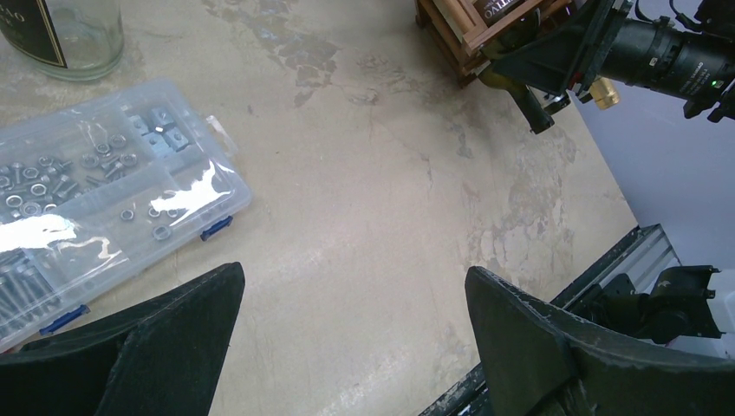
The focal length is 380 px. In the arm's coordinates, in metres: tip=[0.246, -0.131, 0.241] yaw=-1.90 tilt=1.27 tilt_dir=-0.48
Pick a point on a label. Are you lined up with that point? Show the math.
Label: at (26, 26)
Spot straight below the gripper: (250, 322)
Error right in the image ≈ -0.193 m
Error up in the image ≈ 0.188 m
Image right, in the arm's axes = (cos(yaw), sin(yaw)) = (cos(-1.90), sin(-1.90)) = (-0.323, -0.946)
Image up, in the arm's axes = (-sin(yaw), cos(yaw)) = (0.946, -0.323)
Move = error right × image right + error up × image up = -0.193 × (-0.323, -0.946) + 0.188 × (0.946, -0.323) = (0.240, 0.122) m
Goal = tip + move = (0.246, -0.131) + (0.240, 0.122) = (0.486, -0.009) m
Distance to move = √(0.240² + 0.122²) = 0.269 m
Lined up (within 0.02 m)? 0.269 ≥ 0.02, so no
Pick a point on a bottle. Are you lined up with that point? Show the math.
Bottle: at (65, 32)
Spot straight below the gripper: (250, 322)
Error right in the image ≈ -0.173 m
Error up in the image ≈ 0.194 m
Image right, in the arm's axes = (cos(yaw), sin(yaw)) = (cos(-1.90), sin(-1.90)) = (-0.323, -0.946)
Image up, in the arm's axes = (-sin(yaw), cos(yaw)) = (0.946, -0.323)
Move = error right × image right + error up × image up = -0.173 × (-0.323, -0.946) + 0.194 × (0.946, -0.323) = (0.239, 0.101) m
Goal = tip + move = (0.246, -0.131) + (0.239, 0.101) = (0.485, -0.030) m
Distance to move = √(0.239² + 0.101²) = 0.259 m
Lined up (within 0.02 m)? 0.259 ≥ 0.02, so no
